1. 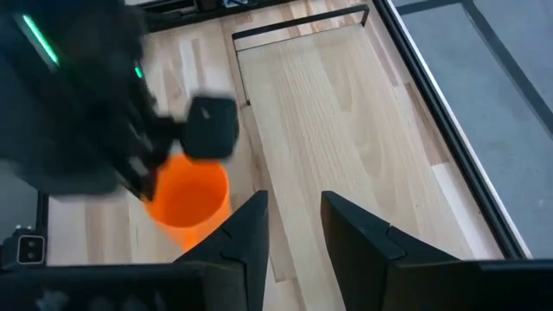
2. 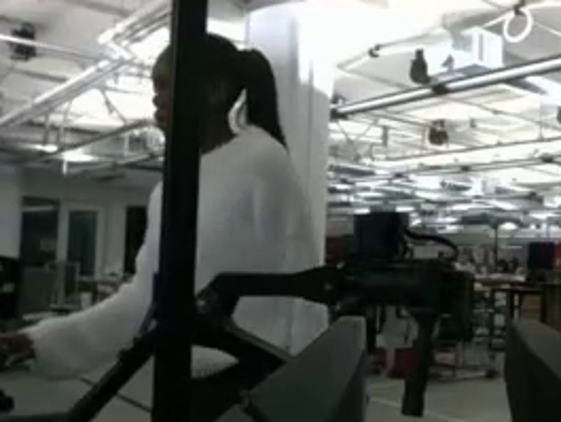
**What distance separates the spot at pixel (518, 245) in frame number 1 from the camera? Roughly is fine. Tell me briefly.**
441 millimetres.

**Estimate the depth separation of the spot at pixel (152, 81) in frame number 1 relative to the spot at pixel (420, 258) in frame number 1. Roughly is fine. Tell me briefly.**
524 millimetres farther.

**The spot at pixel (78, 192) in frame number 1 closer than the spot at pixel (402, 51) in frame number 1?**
yes

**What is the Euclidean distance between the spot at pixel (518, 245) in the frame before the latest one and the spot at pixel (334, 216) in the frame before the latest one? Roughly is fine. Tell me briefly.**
520 millimetres or so.

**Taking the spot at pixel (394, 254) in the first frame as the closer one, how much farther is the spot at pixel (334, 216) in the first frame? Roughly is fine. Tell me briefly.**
Around 29 millimetres, I think.

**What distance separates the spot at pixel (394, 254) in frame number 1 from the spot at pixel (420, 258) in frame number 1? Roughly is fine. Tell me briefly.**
Looks like 5 millimetres.

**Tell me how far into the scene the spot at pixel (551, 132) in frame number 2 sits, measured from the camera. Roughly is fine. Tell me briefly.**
Depth: 4418 millimetres.

